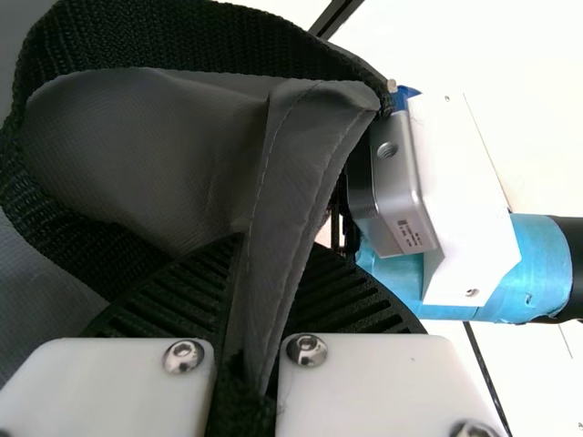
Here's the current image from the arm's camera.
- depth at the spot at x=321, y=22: 0.425m.
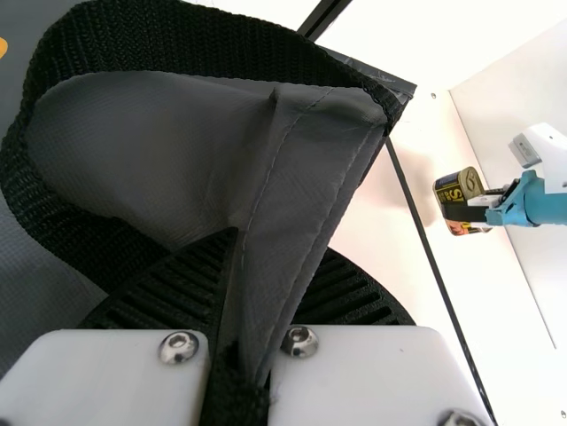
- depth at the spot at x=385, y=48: 0.533m.
